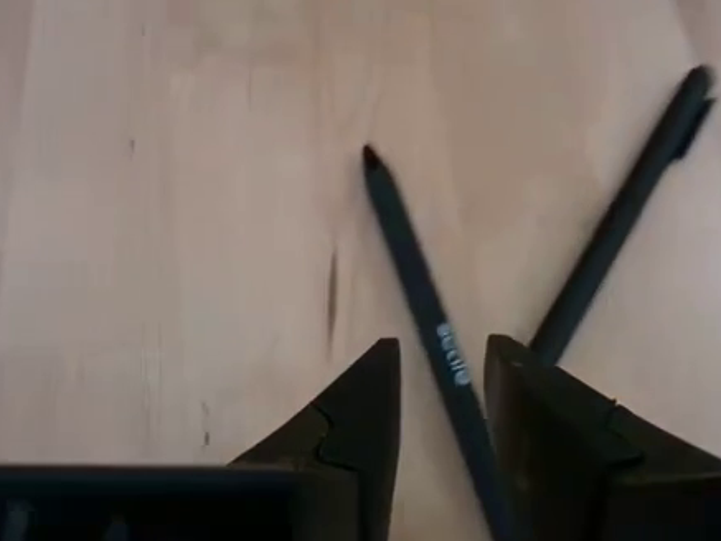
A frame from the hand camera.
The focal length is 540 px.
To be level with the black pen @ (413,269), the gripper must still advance 5.7 cm.
